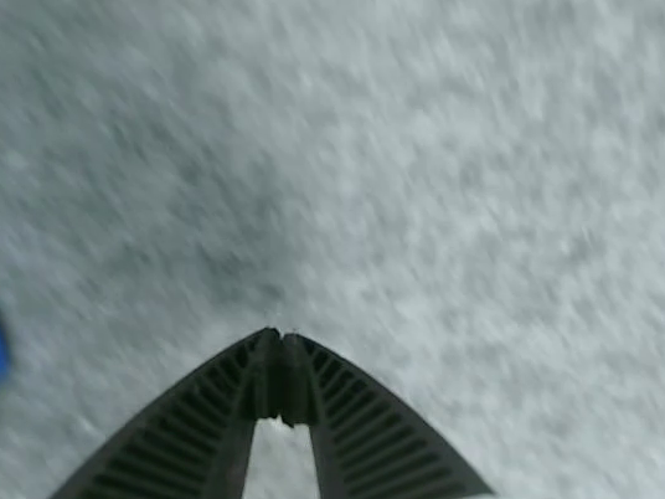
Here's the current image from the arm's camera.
Operator: what depth is the spot at pixel <441, 409> at
Give it in centimeters.
Robot: 14.1
Operator: what depth is the spot at pixel <111, 389> at
Give it in centimeters.
Robot: 14.6
Operator: what depth is the spot at pixel <555, 410> at
Give it in centimeters.
Robot: 13.8
Operator: what depth is the spot at pixel <258, 301> at
Give it in centimeters.
Robot: 14.0
